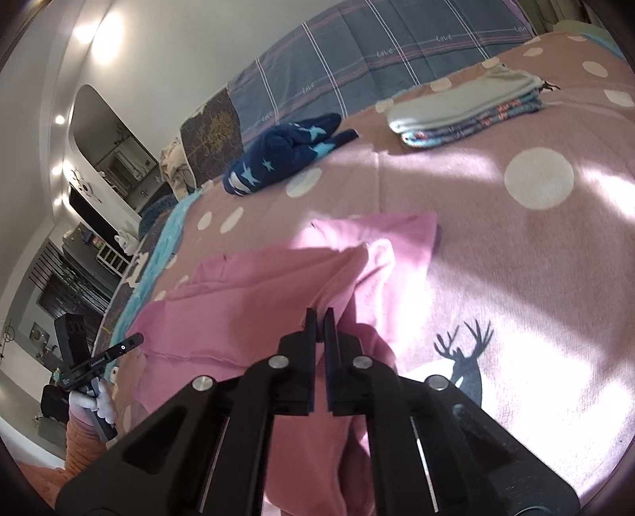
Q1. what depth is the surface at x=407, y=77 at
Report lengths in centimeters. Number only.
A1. 65.6

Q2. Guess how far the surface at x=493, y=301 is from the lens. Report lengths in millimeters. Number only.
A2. 118

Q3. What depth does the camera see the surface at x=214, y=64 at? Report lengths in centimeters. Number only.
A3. 98.7

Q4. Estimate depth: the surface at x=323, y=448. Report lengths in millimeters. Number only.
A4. 112

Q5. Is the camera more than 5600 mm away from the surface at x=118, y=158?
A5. no

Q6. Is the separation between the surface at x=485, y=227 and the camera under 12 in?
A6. yes

